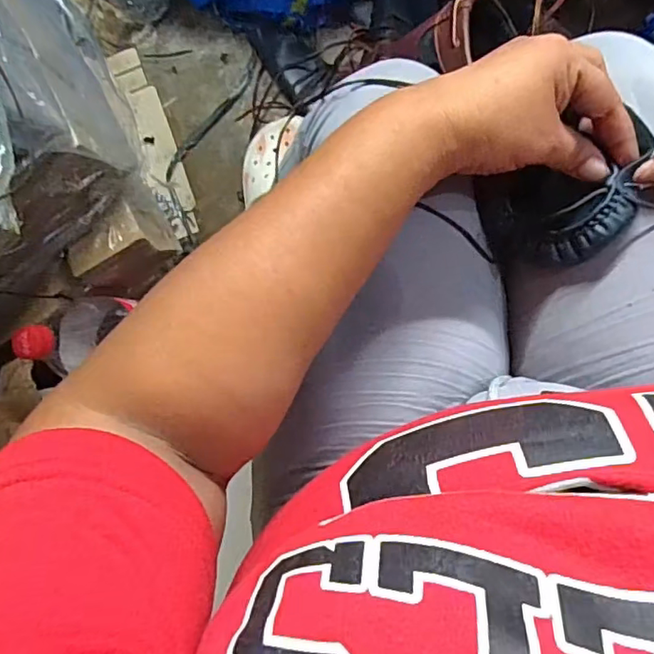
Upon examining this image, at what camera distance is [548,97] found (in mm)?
263

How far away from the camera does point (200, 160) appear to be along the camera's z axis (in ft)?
2.638

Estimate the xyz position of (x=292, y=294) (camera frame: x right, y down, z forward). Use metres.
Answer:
(-0.014, -0.014, 0.236)

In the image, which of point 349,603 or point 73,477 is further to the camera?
point 73,477

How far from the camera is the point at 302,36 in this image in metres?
0.775

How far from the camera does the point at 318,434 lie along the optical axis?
338 mm

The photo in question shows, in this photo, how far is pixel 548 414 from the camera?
227 millimetres

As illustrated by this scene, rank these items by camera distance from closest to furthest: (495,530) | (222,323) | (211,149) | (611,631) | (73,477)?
(611,631) → (495,530) → (73,477) → (222,323) → (211,149)

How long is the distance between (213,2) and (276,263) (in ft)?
2.208

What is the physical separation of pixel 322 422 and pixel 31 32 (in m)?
0.470

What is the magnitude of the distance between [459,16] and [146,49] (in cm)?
61.7

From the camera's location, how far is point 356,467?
252 millimetres

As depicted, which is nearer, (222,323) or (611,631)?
(611,631)

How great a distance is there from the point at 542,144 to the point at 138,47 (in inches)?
29.22

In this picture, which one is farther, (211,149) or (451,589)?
(211,149)

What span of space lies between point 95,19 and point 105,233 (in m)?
0.437

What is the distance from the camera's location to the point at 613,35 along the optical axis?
12.89 inches

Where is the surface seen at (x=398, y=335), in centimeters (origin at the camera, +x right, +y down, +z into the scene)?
(4.2, 0.4, 32.1)

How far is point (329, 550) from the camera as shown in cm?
17.1

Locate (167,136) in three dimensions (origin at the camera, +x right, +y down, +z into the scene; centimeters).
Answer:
(-22.9, -27.6, 81.6)

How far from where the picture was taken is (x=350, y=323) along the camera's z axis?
0.328 meters

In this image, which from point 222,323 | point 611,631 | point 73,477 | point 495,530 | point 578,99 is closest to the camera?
point 611,631
